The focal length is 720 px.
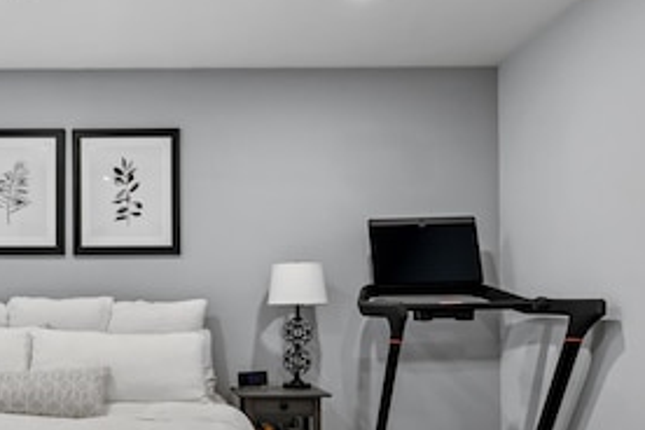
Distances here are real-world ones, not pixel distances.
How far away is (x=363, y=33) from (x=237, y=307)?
1.62 m

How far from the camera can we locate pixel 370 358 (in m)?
4.29

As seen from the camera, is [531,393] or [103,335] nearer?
[103,335]

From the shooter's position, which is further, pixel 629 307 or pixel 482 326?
pixel 482 326

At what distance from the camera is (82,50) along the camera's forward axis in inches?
152

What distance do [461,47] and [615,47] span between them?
928 mm

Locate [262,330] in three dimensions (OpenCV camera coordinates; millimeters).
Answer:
(-355, 678, 4183)

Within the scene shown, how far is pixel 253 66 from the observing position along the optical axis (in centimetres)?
431

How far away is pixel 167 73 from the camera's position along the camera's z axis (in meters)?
4.27

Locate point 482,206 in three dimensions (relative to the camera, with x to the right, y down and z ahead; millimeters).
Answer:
(896, -25, 4562)

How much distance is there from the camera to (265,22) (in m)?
3.69

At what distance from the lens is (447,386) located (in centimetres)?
435

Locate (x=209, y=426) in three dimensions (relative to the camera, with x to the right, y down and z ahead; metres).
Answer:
(-0.43, 0.80, 2.64)

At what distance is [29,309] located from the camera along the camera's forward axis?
359cm

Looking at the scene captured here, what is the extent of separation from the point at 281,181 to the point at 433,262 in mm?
977

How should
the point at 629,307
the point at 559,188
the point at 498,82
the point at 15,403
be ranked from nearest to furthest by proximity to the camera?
the point at 15,403
the point at 629,307
the point at 559,188
the point at 498,82

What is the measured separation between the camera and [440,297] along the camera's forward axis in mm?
4115

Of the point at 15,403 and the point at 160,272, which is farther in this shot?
the point at 160,272

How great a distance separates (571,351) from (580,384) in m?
0.31

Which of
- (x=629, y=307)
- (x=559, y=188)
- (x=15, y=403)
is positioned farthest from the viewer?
(x=559, y=188)

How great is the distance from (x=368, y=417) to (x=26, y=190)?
2386 mm

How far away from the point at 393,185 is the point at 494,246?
0.69 meters

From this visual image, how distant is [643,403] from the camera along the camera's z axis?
3132mm
